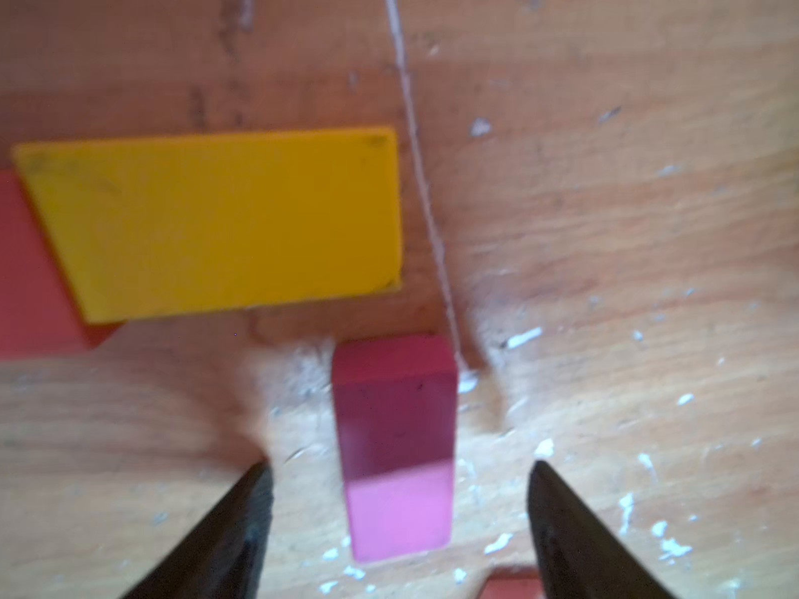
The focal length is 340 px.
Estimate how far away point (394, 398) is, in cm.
7.3
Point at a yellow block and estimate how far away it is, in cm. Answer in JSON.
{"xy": [226, 222], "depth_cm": 5.8}
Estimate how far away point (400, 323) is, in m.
0.084
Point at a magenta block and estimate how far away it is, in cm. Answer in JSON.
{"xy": [394, 446], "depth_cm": 7.8}
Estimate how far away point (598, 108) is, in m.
0.072
